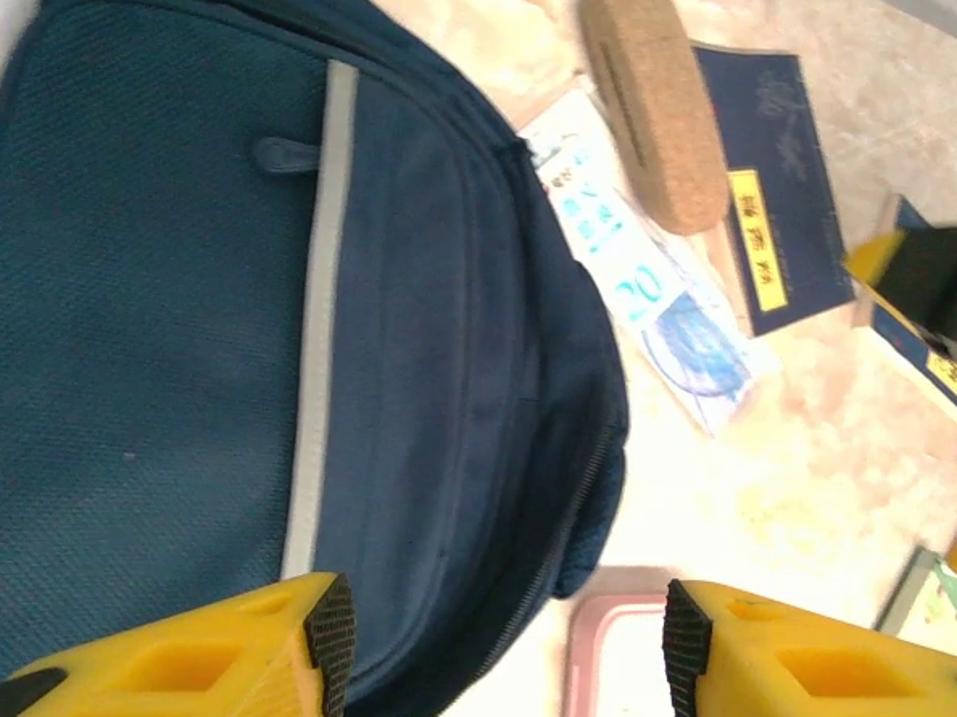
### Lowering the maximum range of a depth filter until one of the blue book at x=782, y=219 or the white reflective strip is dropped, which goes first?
the blue book

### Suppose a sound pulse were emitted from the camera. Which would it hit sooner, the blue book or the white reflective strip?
the white reflective strip

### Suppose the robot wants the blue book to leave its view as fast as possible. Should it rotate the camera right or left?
left

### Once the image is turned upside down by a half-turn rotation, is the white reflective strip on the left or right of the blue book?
right

